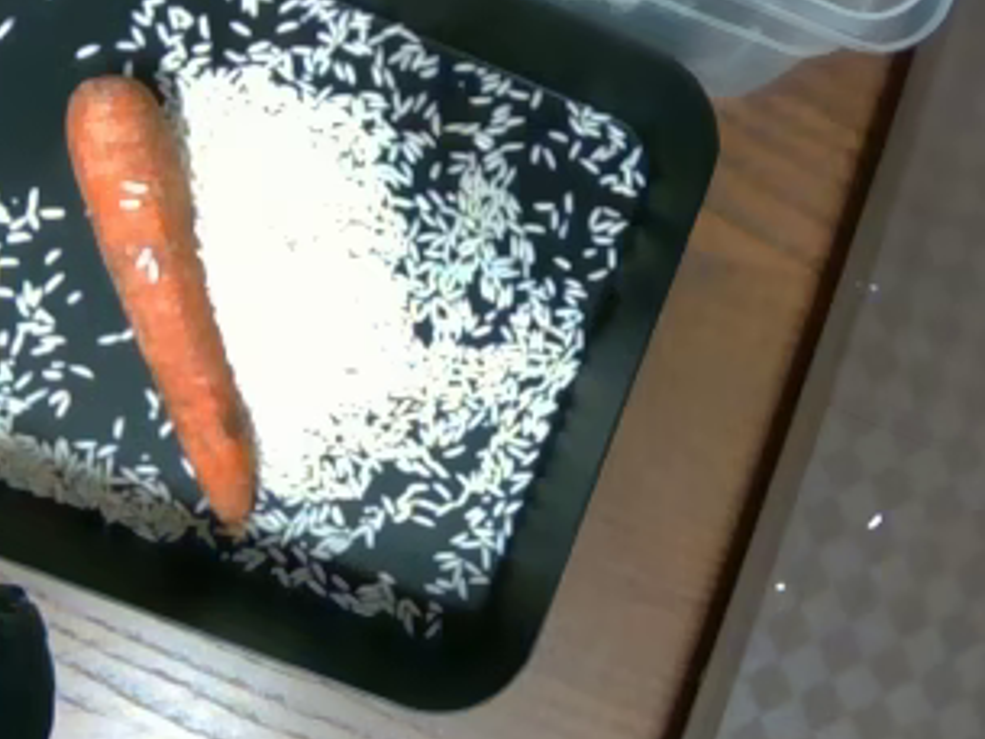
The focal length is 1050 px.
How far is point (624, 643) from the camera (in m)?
0.316
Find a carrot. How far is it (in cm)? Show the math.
Position in the image: (127, 169)
Endpoints: (104, 78), (233, 528)
Apparent span = sqrt((233 - 104)^2 + (528 - 78)^2) = 468 px
True span ≈ 12.9 cm
Distance = focal length * true span / apparent span = 1050 * 12.9 / 468 = 28.9 cm
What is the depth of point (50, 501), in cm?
29.5
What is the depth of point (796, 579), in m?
0.322
